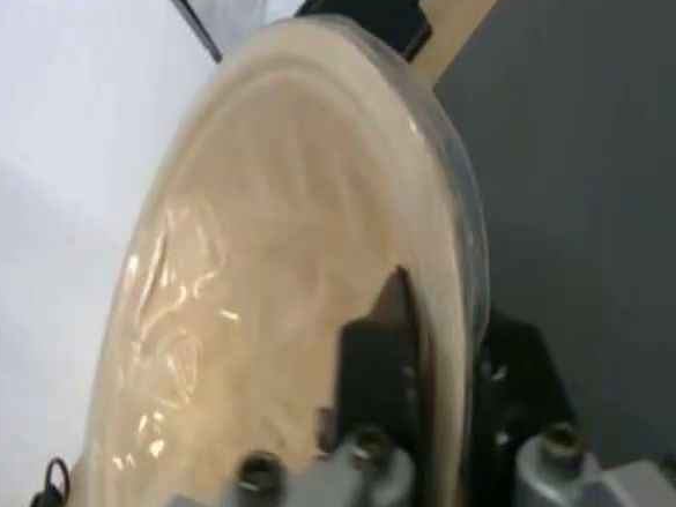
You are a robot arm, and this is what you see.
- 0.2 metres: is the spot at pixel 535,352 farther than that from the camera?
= No.
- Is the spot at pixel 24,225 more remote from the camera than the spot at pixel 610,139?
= Yes.
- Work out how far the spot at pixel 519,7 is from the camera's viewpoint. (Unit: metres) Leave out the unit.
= 0.377
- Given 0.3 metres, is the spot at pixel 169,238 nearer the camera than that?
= Yes.
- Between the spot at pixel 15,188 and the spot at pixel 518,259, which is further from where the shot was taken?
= spot at pixel 15,188
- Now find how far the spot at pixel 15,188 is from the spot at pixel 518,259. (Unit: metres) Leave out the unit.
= 0.582
